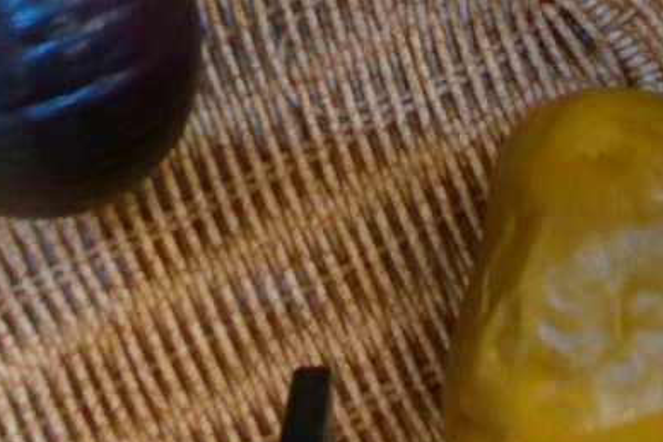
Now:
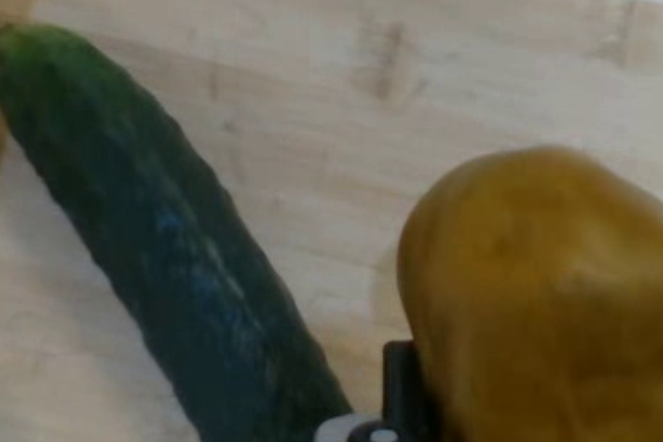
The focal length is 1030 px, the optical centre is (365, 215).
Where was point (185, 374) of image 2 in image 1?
out of view
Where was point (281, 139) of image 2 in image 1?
out of view
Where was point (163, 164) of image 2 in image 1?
out of view
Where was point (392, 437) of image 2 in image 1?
on the gripper
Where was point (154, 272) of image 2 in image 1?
out of view
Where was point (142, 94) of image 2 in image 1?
out of view
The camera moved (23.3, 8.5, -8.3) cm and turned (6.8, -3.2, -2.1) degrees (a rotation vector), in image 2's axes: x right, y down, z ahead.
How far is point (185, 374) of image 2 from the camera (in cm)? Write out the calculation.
Same point in image 1: out of view, so can't triangulate
Estimated depth ~ 26.9 cm
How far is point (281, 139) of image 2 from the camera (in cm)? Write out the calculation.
Same point in image 1: out of view, so can't triangulate
Estimated depth ~ 31.8 cm
